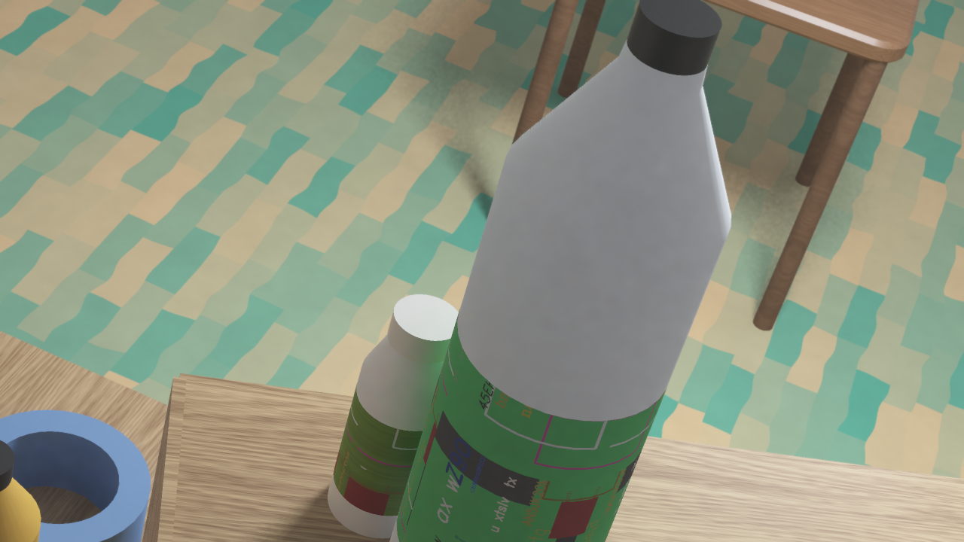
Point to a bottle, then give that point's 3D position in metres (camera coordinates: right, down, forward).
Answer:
(578,299), at (0.035, 0.011, 0.700)

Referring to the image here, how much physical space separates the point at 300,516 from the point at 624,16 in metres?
2.348

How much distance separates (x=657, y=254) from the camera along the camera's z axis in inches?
27.15

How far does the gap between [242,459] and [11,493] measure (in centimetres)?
18.4

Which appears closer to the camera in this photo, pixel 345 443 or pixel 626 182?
pixel 626 182

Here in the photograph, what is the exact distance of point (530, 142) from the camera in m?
0.710

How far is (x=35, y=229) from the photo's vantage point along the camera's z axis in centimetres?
238.1

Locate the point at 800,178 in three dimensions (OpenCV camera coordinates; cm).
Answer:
(47.4, -13.8, 287.4)

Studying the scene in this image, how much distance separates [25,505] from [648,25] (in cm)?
51.3

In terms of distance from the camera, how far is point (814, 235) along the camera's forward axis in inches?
109.50

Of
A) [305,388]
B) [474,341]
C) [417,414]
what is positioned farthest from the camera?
[305,388]

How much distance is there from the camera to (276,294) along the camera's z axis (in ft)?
7.857

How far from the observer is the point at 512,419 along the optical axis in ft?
2.431

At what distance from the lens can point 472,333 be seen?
74.3 centimetres

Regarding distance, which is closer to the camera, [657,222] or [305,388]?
[657,222]

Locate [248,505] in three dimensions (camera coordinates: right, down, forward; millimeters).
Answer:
(-106, 106, 874)

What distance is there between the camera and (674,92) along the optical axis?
26.65 inches

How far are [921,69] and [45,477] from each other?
233.1 cm
